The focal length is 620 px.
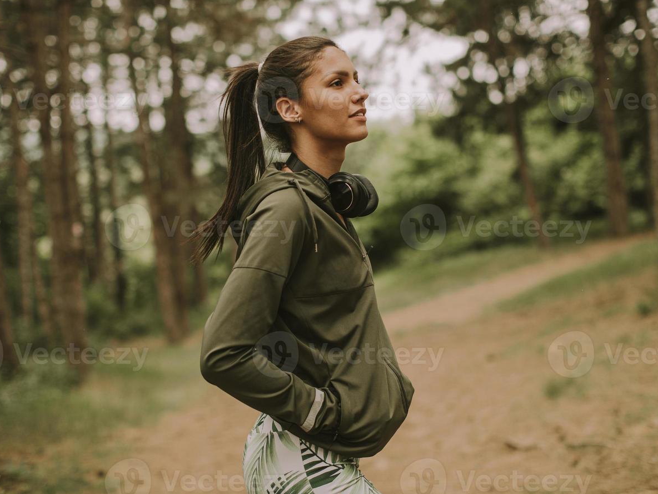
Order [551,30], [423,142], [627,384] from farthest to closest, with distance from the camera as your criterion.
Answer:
[423,142] > [551,30] > [627,384]

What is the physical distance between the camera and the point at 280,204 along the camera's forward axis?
5.98 ft

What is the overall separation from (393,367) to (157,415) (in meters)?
8.16

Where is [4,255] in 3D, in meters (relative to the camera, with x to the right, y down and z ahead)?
(-14.14, 0.35, 26.73)

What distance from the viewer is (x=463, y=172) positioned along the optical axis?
101ft

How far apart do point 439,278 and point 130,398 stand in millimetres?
15126

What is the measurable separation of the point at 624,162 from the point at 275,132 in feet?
89.1

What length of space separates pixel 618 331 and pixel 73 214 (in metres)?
10.1

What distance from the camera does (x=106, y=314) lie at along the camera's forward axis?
22.1m

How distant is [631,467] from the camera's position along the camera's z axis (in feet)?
15.7

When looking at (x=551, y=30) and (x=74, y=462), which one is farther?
(x=551, y=30)

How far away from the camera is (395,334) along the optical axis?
45.8ft

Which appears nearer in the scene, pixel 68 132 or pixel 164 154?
pixel 68 132

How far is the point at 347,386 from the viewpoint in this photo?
6.17 ft

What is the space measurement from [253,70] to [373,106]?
27.8ft

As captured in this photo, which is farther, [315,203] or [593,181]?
[593,181]

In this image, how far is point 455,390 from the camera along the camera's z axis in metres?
8.80

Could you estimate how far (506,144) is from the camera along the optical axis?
104 feet

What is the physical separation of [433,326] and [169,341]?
8503 mm

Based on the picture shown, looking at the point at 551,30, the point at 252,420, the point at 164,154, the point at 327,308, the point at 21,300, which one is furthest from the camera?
the point at 21,300

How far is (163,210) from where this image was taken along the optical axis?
788 inches

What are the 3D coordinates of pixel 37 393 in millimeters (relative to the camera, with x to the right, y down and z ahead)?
(-4693, 2357, 9905)

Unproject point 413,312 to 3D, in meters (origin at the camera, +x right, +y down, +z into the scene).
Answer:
(2.31, 1.80, 17.04)
